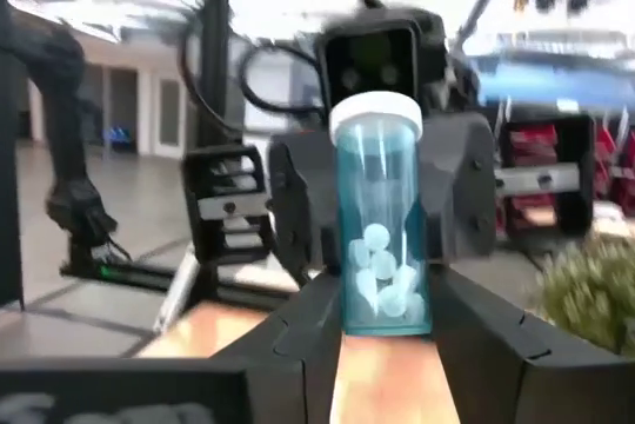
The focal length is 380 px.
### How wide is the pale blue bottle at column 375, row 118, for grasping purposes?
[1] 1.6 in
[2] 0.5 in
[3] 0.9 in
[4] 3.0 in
[3] 0.9 in

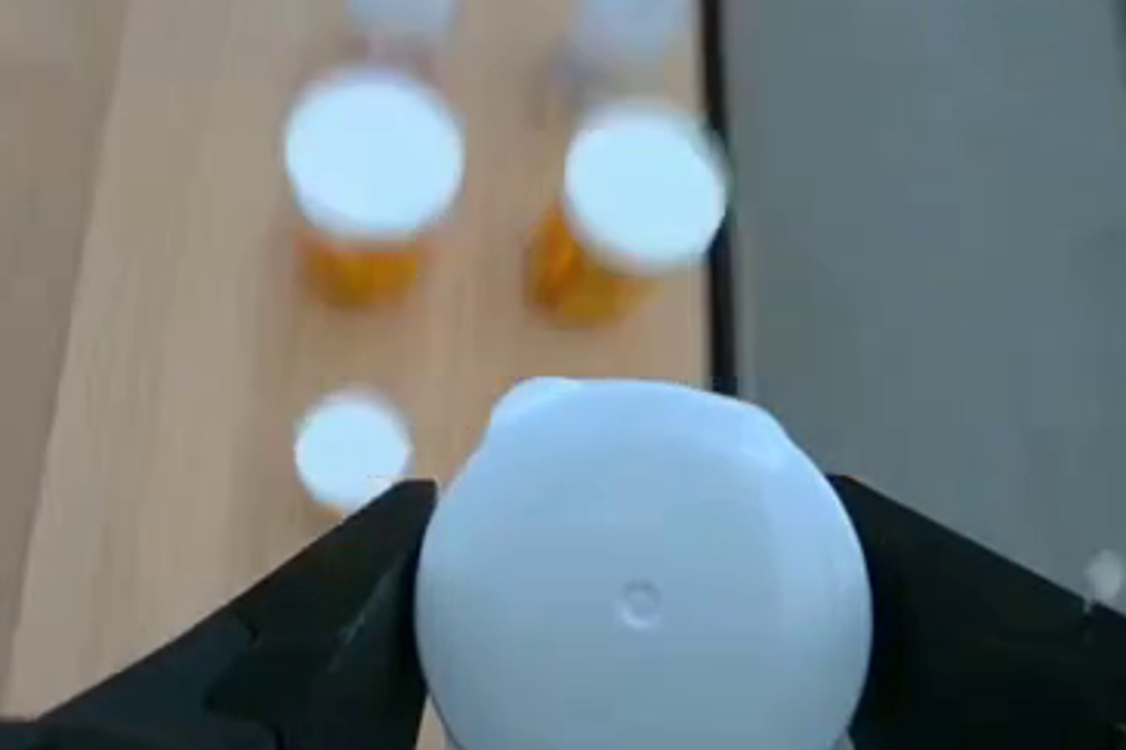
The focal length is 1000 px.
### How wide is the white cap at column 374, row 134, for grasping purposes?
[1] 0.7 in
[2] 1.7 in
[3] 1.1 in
[2] 1.7 in

